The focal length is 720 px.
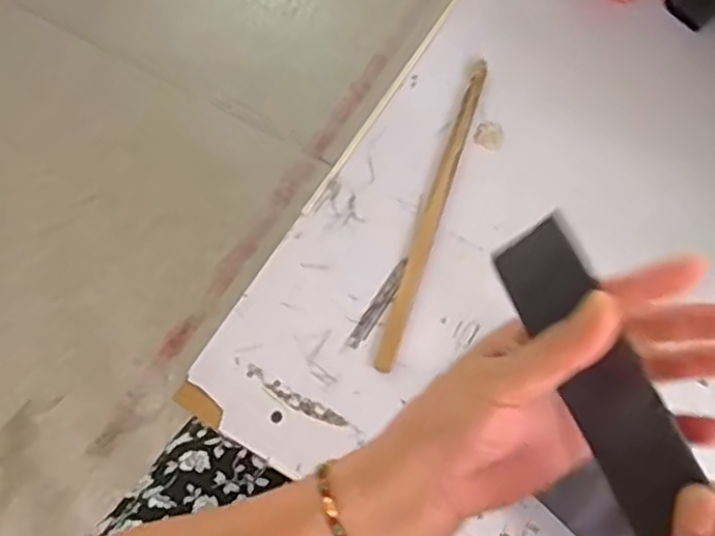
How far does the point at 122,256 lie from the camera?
4.566 ft

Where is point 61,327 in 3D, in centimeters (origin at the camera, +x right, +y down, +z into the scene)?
(-55.2, 11.2, 138.2)

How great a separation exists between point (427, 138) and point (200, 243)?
2.799 ft

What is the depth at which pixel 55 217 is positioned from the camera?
4.791 feet

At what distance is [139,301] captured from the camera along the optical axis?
135.2cm

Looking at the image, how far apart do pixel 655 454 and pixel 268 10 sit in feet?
5.255

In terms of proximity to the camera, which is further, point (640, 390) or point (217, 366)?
point (217, 366)

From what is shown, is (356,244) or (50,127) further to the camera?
(50,127)

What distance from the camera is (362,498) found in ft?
1.042

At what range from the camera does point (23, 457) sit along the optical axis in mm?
1339

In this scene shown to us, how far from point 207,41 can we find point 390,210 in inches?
51.65

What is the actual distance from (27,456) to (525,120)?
1151 millimetres

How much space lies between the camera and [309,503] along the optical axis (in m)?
0.322

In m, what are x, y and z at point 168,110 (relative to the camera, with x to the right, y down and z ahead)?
(-0.378, -0.315, 1.494)

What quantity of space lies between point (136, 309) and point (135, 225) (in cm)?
16.8

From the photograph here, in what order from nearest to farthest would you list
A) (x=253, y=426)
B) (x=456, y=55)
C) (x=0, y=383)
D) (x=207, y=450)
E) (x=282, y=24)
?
(x=253, y=426)
(x=456, y=55)
(x=207, y=450)
(x=0, y=383)
(x=282, y=24)

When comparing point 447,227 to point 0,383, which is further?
point 0,383

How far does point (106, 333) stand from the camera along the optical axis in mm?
1349

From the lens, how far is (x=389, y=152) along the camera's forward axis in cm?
57.5

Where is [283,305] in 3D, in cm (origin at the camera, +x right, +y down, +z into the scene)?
(-5.4, 2.7, 52.9)

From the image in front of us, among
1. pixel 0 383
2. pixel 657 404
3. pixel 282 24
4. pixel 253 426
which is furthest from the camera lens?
pixel 282 24

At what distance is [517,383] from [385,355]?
0.213 m

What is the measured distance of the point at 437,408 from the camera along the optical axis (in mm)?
318
